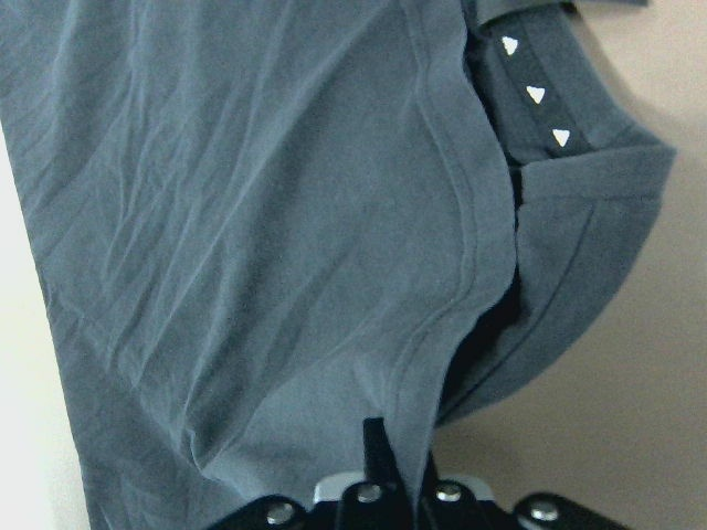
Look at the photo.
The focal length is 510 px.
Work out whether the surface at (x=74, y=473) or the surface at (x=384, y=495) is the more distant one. The surface at (x=74, y=473) is the farther one.
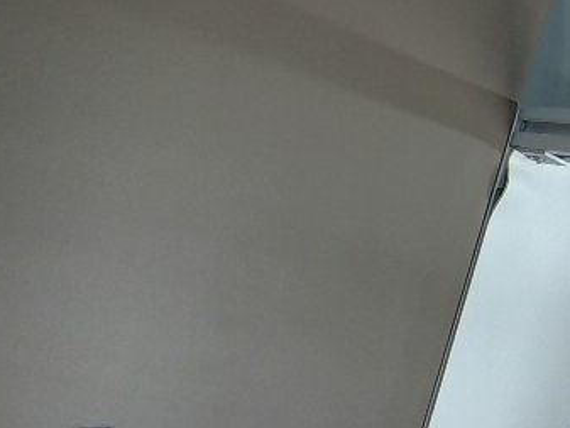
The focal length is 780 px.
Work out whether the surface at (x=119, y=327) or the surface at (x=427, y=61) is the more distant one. The surface at (x=427, y=61) is the farther one.
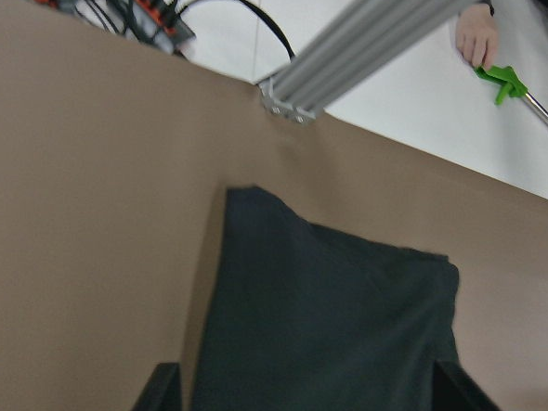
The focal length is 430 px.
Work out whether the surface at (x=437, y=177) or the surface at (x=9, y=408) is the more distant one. The surface at (x=437, y=177) is the farther one.
